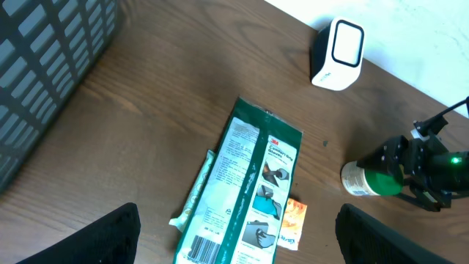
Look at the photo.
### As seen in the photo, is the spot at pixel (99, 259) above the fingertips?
no

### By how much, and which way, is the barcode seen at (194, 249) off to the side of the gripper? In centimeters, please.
5.3 cm left

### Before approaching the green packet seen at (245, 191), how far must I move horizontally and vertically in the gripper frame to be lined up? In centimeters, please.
1.4 cm right, 16.3 cm down

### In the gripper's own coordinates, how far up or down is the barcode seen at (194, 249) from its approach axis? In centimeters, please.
19.7 cm down

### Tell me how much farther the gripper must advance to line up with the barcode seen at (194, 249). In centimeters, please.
13.6 cm

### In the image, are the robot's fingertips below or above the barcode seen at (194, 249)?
above

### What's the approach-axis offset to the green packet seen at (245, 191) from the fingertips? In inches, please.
8.3 in

